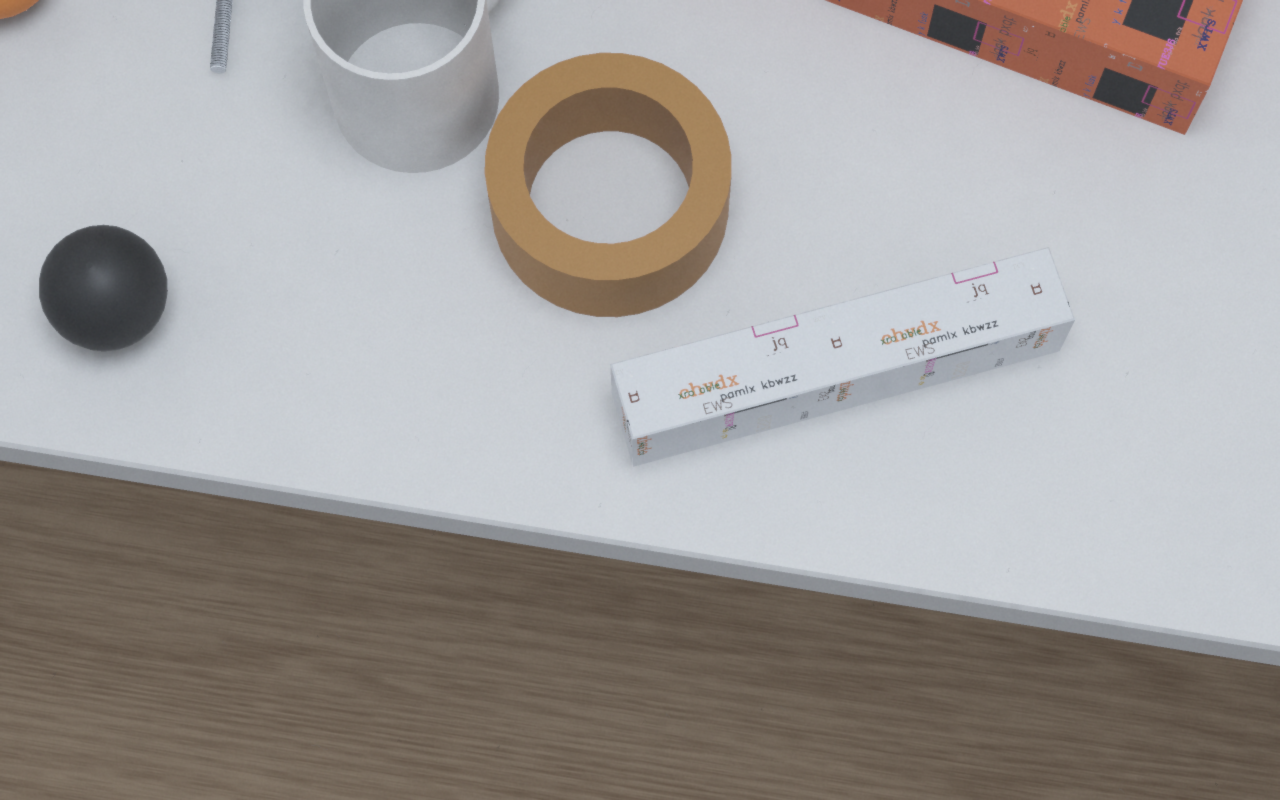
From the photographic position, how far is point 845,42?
1.13 meters

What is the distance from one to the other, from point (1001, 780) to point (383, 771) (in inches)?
17.84

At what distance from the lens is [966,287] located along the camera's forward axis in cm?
104.9

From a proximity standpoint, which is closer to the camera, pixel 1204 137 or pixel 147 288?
pixel 147 288

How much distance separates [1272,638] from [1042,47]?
11.34 inches

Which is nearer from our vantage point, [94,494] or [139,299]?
[139,299]

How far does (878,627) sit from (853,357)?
30.04 inches

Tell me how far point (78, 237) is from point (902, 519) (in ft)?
1.27

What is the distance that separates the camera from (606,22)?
1138mm

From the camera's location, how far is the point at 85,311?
3.416 feet

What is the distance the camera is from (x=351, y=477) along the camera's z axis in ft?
3.51

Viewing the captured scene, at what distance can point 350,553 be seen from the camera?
70.59 inches

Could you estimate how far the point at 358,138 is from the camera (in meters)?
1.10

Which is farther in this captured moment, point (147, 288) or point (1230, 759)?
point (1230, 759)

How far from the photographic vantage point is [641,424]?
1030 millimetres

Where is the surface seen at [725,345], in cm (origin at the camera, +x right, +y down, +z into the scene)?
(3.8, -2.4, 104.1)

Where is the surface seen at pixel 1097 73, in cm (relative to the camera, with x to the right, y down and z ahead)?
(21.2, -15.1, 109.8)
